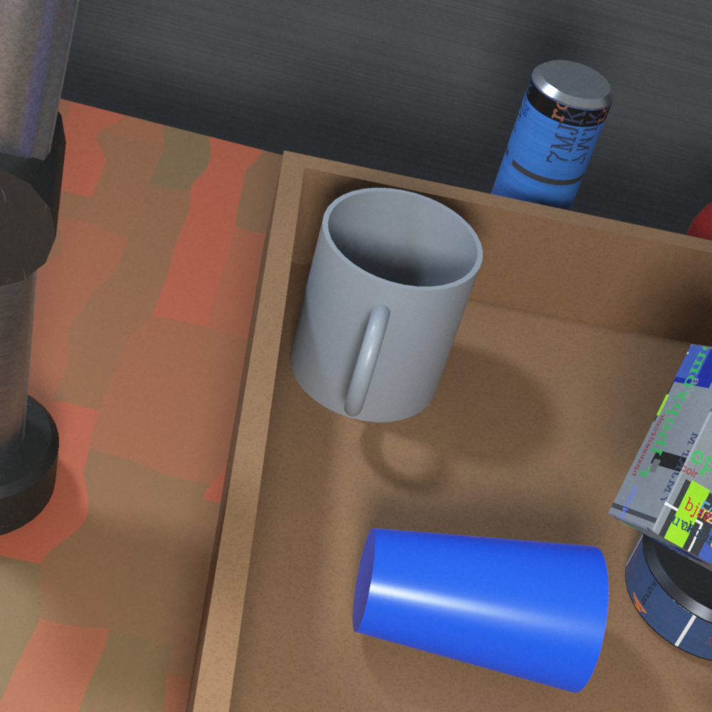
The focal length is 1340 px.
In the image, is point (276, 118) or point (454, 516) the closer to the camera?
point (454, 516)

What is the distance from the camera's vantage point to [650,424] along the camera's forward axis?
0.810 m

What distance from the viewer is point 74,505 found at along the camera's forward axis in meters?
0.672

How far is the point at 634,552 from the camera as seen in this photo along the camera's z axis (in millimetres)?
701

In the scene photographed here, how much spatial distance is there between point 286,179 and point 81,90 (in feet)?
1.795

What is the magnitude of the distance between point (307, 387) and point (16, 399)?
0.194 m

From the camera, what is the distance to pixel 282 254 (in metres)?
0.736

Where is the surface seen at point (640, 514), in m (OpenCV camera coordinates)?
(0.127, 0.071, 0.600)

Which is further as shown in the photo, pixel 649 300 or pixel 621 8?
pixel 621 8

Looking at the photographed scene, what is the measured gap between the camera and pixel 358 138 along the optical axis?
1.267 meters

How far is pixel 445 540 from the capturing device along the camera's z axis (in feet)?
2.044

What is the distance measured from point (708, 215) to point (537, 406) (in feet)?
0.663

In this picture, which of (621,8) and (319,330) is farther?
(621,8)

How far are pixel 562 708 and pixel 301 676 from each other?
12.7cm

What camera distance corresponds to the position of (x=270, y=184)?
3.003 feet

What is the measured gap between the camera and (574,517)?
2.419ft

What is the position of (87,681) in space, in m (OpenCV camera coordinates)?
(-0.120, 0.145, 0.600)
